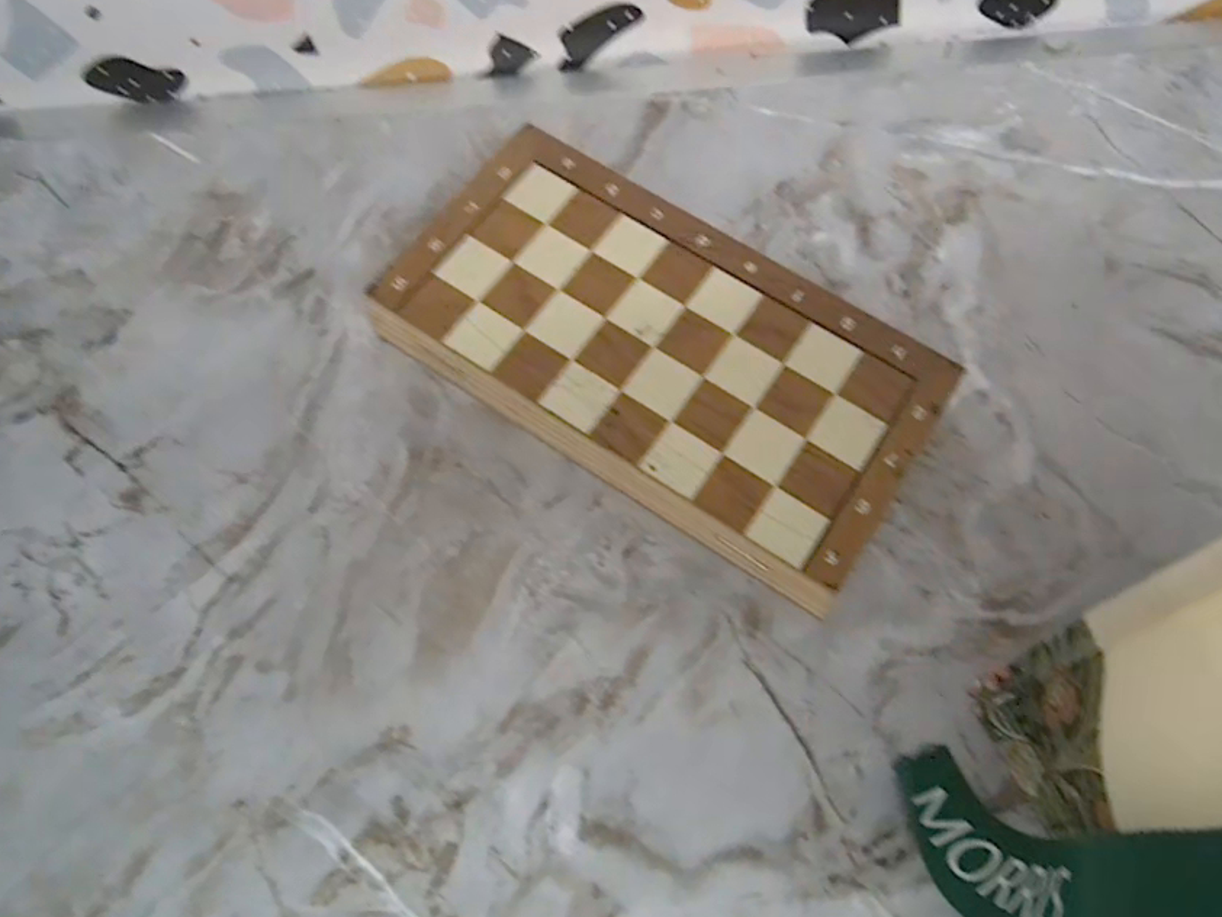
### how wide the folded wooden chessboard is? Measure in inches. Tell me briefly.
Edge to edge, the folded wooden chessboard spans 4.7 inches.

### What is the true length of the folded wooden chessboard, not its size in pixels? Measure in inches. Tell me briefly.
The length of the folded wooden chessboard is about 9.2 inches.

